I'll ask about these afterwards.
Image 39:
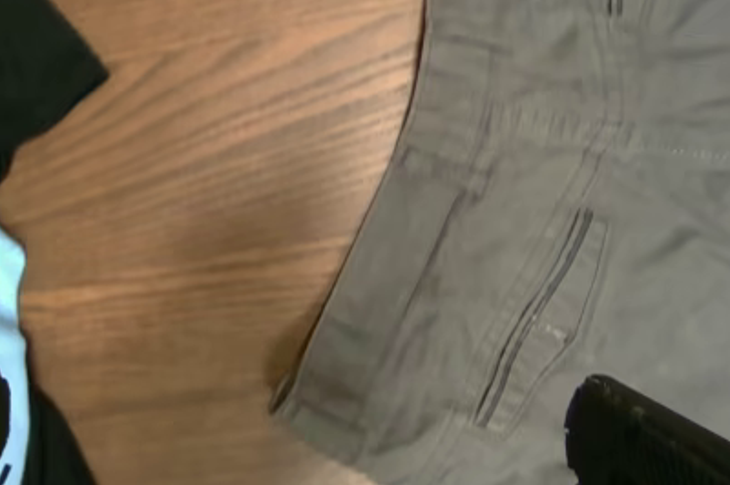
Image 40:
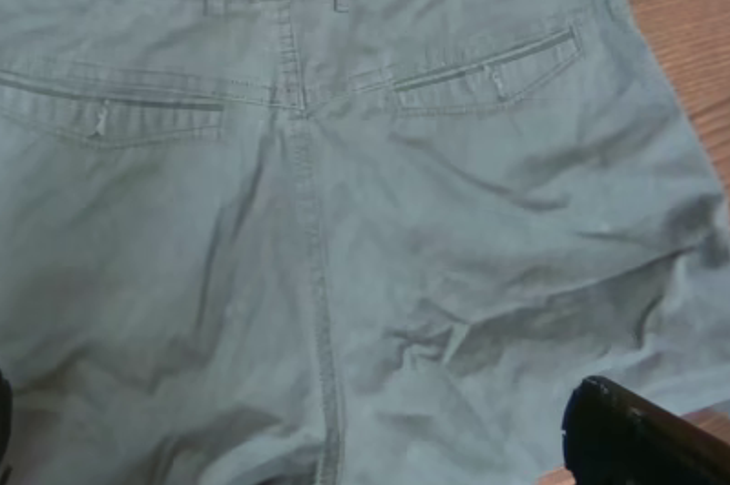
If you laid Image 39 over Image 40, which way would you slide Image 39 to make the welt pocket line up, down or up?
up
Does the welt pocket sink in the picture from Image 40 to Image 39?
yes
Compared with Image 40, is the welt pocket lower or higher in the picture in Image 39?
lower
